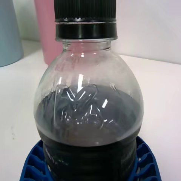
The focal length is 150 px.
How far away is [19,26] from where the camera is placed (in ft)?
1.715

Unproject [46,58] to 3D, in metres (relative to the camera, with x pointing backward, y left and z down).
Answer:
(-0.380, 0.113, -0.082)

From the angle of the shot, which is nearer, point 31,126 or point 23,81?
point 31,126

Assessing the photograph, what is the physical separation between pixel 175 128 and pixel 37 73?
309 mm

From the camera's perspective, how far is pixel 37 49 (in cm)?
47.9

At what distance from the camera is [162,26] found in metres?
0.398

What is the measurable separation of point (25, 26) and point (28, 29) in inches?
0.63

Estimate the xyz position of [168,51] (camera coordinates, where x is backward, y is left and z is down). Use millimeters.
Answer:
(-430, -227, -115)

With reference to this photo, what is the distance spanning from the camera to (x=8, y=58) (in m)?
0.378

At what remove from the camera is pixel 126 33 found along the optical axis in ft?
1.421

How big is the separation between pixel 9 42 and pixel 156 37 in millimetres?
395

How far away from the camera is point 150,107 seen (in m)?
0.276

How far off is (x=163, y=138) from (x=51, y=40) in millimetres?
295

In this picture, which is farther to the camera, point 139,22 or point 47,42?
point 139,22

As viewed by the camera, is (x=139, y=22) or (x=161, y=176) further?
(x=139, y=22)

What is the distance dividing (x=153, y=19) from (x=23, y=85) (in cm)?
37.0

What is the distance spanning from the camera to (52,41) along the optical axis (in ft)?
1.101

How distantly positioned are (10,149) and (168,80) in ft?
1.151

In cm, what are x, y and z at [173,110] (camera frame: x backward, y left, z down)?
(-27.2, -15.2, 3.7)

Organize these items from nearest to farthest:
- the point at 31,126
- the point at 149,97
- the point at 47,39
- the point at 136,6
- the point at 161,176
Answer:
the point at 161,176 < the point at 31,126 < the point at 149,97 < the point at 47,39 < the point at 136,6

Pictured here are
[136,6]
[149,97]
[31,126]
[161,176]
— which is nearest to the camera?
[161,176]

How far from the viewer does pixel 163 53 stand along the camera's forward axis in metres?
0.438

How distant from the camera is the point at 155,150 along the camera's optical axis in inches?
8.05
